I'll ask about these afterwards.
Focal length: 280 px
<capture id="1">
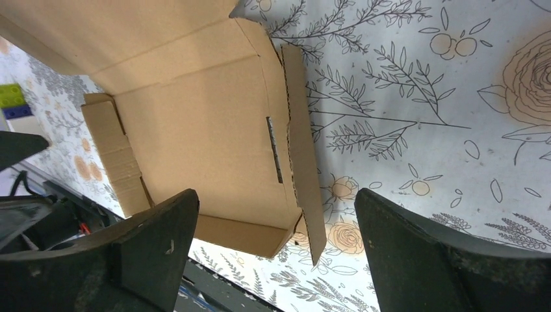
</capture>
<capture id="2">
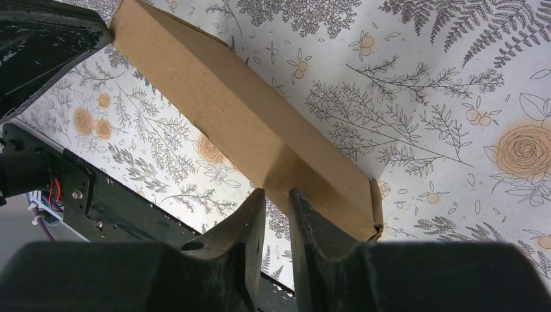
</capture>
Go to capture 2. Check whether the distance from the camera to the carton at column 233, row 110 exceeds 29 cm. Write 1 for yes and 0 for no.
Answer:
0
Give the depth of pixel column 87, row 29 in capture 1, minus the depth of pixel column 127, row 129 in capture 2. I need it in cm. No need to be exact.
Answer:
-15
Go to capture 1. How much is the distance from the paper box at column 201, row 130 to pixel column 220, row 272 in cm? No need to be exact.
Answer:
16
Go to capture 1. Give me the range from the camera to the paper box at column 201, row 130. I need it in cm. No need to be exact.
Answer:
24
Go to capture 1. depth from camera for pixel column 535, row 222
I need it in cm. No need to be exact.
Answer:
14
